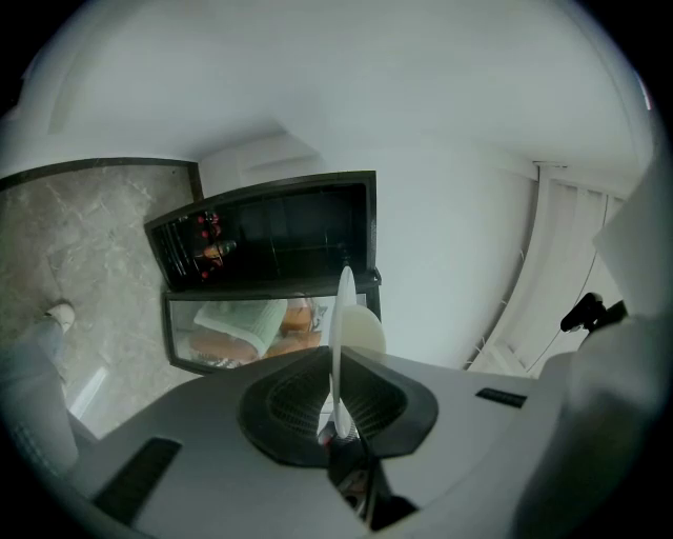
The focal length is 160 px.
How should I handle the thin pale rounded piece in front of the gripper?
Hold it gently by the edge and keep it from knocking against the dark frame.
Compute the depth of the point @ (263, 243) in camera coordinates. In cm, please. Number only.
79.3
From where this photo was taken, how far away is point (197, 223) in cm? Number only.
57.3
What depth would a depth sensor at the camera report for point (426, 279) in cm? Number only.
108.0
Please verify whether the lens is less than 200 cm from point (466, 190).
yep
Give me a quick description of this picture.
A fisheye view from a gripper shows a thin pale rounded piece in front of an open dark-framed unit, with white walls, a grey marbled floor and part of a person's leg at the left.
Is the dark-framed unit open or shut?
It looks open, with its dark interior exposed.
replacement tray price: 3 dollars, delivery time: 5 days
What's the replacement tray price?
3 dollars
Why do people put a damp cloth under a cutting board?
It keeps the board from sliding around while they chop.
